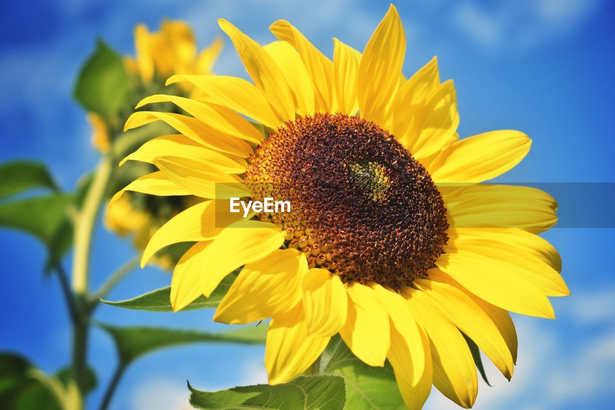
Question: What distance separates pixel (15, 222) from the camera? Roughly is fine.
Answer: Approx. 32 inches.

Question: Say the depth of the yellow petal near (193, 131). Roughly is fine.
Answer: Approx. 18 inches.

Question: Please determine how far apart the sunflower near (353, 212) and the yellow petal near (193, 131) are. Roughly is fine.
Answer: Approx. 4 inches.

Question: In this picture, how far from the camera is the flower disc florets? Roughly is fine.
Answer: Approx. 18 inches.

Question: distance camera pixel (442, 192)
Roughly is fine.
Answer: Approx. 19 inches.

